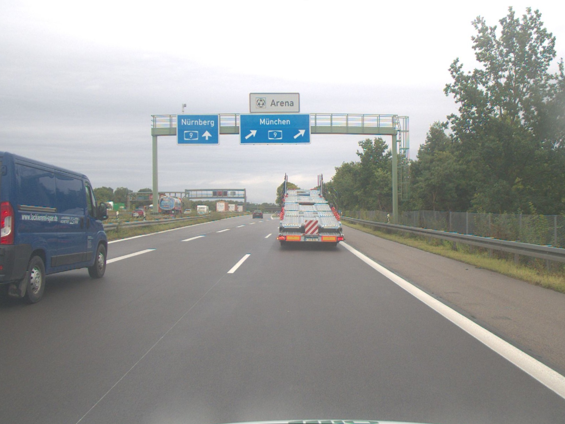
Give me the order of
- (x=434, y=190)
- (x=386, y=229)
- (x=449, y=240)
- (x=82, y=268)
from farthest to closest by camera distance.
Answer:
(x=434, y=190)
(x=386, y=229)
(x=449, y=240)
(x=82, y=268)

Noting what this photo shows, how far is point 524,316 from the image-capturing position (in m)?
8.40

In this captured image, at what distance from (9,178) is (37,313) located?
1.87 metres

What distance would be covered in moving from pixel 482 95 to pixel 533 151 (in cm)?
749

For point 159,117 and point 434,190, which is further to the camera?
point 159,117

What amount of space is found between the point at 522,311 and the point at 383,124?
124ft

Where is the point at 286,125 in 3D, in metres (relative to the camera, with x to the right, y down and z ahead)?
(0.33, -6.40, 44.23)

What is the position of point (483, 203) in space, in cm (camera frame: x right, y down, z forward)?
(988, -41, 2765)

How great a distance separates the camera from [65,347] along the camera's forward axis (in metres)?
6.36

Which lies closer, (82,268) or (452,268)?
(82,268)

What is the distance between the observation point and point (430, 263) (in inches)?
651

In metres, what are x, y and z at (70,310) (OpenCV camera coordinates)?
(-3.14, 1.38, 8.57)

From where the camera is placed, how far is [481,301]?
9.57m

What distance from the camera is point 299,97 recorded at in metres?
44.3

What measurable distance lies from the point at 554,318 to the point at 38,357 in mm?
6767

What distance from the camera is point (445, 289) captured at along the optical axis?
1106 centimetres

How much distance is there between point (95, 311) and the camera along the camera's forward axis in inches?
336

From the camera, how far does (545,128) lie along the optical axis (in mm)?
27304

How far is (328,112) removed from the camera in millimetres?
44491

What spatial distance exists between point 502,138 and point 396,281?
20116mm

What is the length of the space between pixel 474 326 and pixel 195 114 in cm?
3861

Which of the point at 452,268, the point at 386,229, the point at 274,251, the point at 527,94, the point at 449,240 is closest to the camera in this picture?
the point at 452,268

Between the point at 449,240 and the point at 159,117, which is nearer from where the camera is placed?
the point at 449,240
